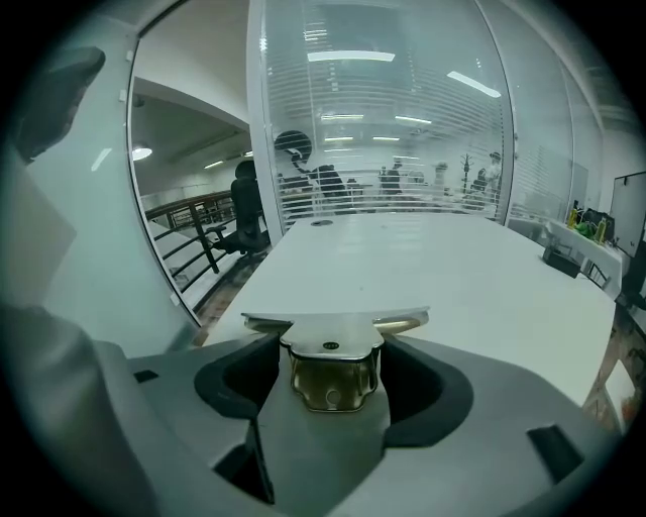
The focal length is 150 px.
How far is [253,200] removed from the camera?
4.169ft

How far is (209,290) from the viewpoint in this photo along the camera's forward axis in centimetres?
140.4

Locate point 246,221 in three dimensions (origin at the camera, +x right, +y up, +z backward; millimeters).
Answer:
(-731, 362, -1325)

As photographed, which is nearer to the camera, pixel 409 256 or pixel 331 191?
pixel 409 256

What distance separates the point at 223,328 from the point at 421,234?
0.407 metres

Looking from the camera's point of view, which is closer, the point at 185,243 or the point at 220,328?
the point at 220,328

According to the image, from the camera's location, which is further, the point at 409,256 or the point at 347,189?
the point at 347,189

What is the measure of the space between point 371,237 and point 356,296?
0.632ft

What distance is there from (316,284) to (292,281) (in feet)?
0.115

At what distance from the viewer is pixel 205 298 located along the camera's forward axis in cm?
134.1

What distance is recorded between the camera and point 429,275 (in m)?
0.191

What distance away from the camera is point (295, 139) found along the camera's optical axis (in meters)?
0.442

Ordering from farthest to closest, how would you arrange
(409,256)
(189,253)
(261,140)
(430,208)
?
(189,253) → (430,208) → (261,140) → (409,256)

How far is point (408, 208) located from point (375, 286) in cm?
48.3

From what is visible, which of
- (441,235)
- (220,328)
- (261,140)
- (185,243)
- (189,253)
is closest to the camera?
(220,328)

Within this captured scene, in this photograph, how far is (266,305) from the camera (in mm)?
144

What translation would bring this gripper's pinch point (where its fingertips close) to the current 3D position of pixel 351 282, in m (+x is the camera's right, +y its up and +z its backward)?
(0.042, 0.024, -0.089)

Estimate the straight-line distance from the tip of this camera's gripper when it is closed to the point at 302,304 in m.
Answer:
0.043

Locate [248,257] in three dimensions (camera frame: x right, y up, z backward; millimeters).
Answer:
(-956, 26, -1813)

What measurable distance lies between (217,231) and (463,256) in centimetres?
174.5

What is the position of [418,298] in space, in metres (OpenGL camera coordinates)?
(0.108, -0.044, -0.157)

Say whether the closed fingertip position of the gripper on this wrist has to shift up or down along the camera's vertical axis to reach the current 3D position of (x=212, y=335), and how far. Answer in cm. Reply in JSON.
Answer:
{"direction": "down", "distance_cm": 2.6}

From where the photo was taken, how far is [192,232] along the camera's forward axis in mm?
4141

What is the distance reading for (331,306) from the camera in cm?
15.9

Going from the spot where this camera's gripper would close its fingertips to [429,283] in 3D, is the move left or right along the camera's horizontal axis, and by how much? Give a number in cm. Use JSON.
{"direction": "right", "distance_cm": 14.5}

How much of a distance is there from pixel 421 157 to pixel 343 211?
1.174ft

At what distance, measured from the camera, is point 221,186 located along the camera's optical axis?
464.5 cm
